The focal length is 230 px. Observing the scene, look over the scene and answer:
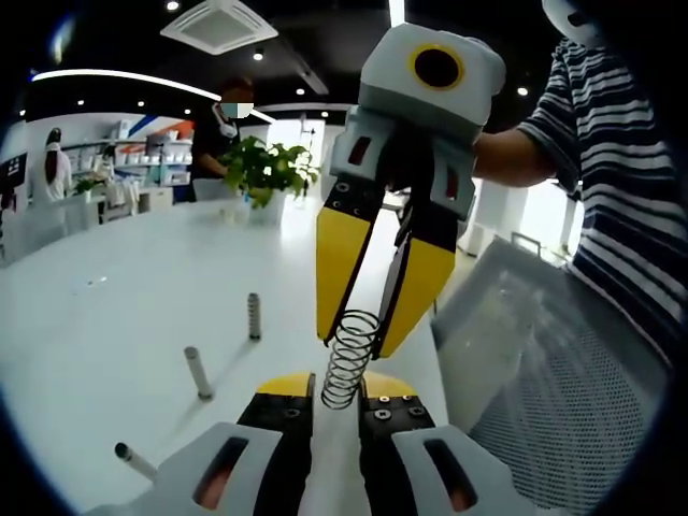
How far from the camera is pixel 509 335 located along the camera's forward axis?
0.20 m

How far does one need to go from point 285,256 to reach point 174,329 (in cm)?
31.6

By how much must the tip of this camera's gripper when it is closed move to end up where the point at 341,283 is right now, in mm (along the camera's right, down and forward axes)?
(-3, -53, -38)

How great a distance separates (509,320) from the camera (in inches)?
8.51

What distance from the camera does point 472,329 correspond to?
0.27 meters

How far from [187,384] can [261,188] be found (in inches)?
27.20

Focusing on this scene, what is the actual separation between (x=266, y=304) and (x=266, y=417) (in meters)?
0.26

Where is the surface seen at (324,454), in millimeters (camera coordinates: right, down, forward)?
(-12, 143, 129)

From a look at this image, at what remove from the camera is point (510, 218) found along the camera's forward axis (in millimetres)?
3449

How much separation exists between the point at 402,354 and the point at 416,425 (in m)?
0.21

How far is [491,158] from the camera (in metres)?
0.20

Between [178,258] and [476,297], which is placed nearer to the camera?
[476,297]

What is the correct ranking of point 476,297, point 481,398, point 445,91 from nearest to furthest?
point 445,91
point 481,398
point 476,297

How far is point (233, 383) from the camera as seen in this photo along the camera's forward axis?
0.18 m

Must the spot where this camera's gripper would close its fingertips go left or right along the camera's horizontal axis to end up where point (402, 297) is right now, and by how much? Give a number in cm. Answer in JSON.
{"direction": "right", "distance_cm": 1.9}

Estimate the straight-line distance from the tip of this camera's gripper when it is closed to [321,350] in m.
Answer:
0.14

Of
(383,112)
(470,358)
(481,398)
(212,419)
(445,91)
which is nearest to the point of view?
(445,91)

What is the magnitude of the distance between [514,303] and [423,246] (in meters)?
0.24

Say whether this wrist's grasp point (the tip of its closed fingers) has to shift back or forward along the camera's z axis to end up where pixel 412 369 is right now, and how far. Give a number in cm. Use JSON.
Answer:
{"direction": "forward", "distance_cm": 11.7}

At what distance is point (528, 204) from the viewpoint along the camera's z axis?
3.07m

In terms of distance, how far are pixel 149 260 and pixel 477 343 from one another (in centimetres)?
61.8

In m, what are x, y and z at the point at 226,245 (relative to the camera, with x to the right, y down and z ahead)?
(-0.288, -0.054, 0.525)

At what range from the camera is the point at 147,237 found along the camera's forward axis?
502 mm

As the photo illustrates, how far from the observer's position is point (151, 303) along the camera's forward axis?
24.8 centimetres

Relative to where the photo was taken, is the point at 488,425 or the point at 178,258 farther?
the point at 178,258

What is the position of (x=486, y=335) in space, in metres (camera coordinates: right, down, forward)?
(0.187, 0.088, 0.237)

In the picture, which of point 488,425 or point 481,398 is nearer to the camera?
point 488,425
